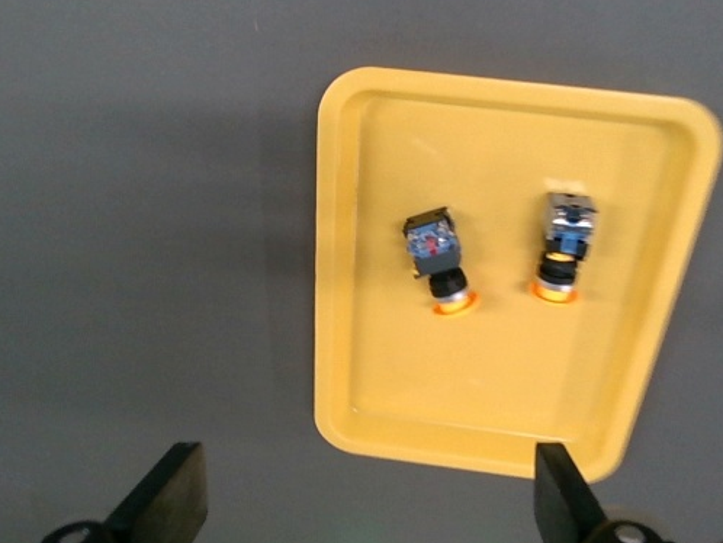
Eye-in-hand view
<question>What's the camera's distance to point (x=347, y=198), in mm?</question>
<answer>421</answer>
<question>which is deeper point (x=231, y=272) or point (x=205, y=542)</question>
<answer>point (x=205, y=542)</answer>
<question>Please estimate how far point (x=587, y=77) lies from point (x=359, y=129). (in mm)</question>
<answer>161</answer>
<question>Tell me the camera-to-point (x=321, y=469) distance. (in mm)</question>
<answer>565</answer>
